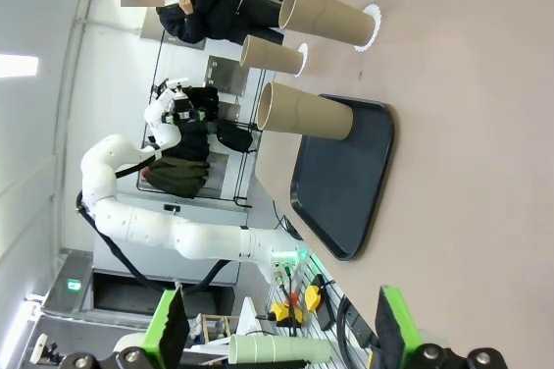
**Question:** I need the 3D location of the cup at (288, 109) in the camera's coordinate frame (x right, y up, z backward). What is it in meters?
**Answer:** (0.028, 0.146, -0.567)

